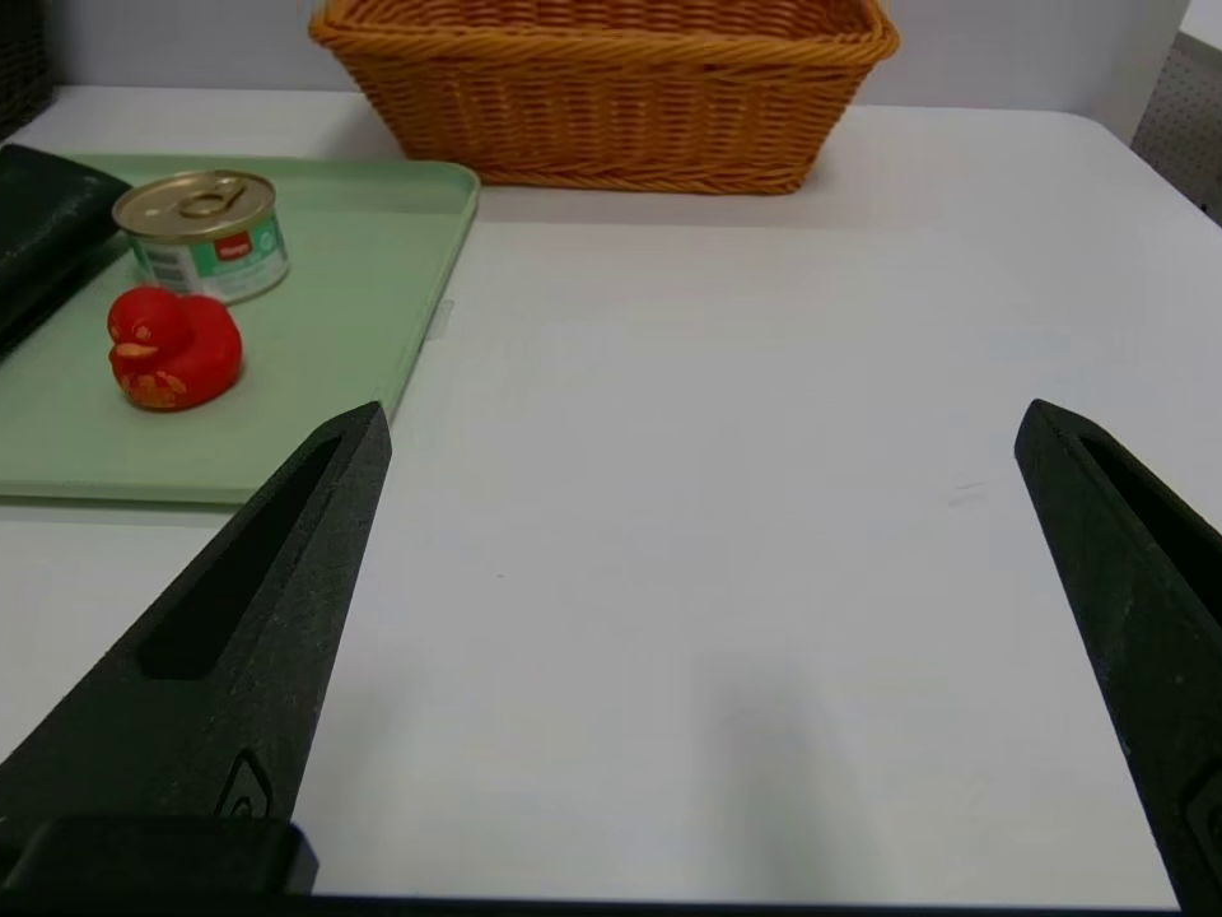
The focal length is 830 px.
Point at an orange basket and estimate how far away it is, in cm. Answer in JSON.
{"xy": [568, 93], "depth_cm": 41.1}
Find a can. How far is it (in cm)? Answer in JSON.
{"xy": [195, 218], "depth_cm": 34.4}
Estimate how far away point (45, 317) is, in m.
0.35
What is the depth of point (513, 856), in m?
0.19
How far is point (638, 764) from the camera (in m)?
0.20
